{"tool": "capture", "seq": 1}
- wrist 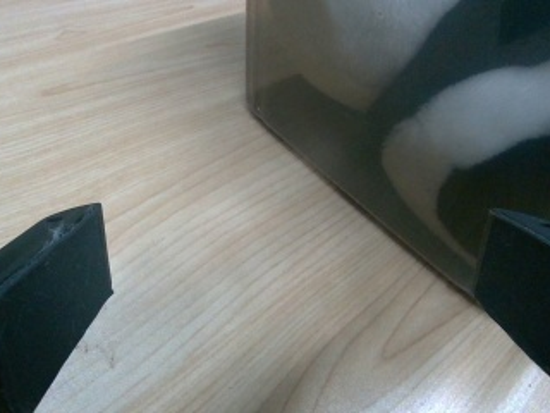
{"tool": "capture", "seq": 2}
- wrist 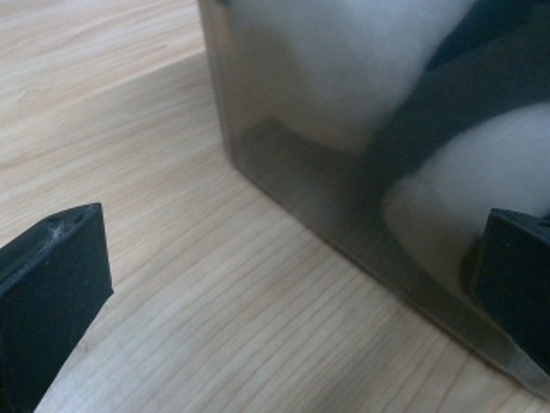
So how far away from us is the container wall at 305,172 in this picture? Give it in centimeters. about 16.0 cm
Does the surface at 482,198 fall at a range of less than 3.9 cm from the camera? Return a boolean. false
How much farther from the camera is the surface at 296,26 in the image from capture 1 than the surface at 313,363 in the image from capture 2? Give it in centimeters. 3.4 cm
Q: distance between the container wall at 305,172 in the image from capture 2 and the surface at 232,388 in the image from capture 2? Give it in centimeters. about 8.8 cm
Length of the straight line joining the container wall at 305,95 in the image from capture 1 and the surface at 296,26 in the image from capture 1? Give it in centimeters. about 3.2 cm
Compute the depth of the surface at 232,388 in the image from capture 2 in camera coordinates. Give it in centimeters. about 13.1 cm
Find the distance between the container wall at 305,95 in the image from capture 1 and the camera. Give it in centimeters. about 18.7 cm
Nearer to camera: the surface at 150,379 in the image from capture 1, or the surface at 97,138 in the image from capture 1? the surface at 150,379 in the image from capture 1
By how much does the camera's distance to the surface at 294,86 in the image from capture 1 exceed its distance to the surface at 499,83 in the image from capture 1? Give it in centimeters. about 6.7 cm
